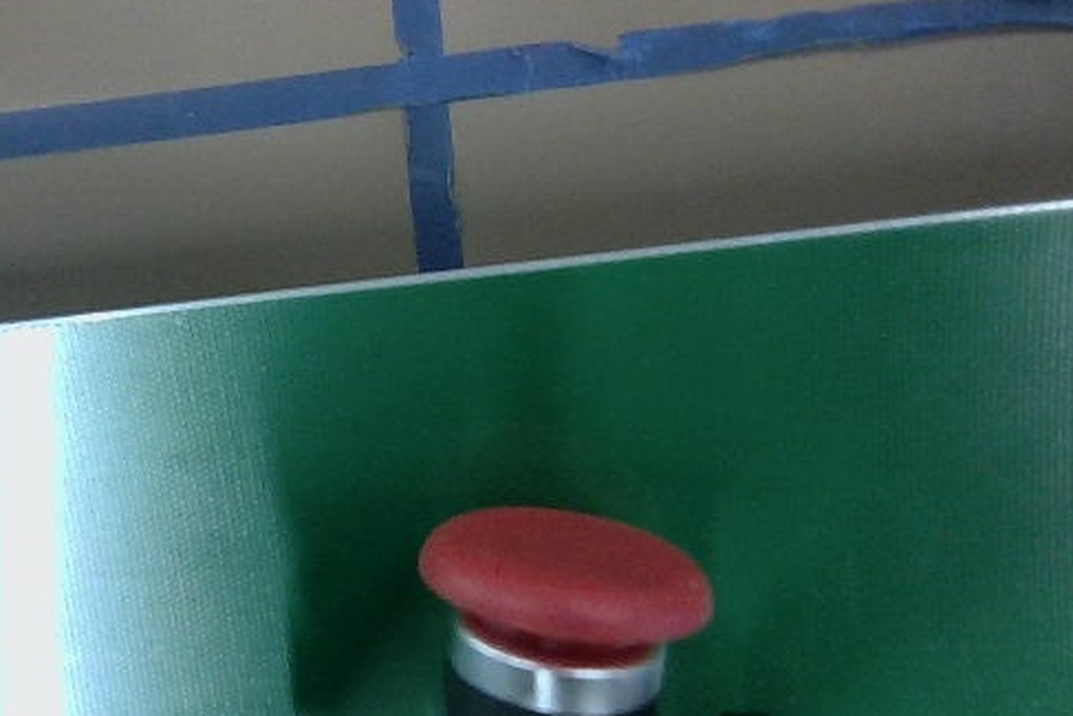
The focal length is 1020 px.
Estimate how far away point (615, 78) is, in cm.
21.7
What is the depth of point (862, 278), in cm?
15.0
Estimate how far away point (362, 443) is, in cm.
15.9
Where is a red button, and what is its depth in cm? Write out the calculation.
Position in the image: (554, 587)
Opposite edges: (421, 571), (710, 603)
Span in the image = sqrt((710 - 421)**2 + (603 - 571)**2) = 291 px
Actual span ~ 4.0 cm
Depth = focal length * actual span / span in the image = 1020 * 4.0 / 291 = 14.0 cm
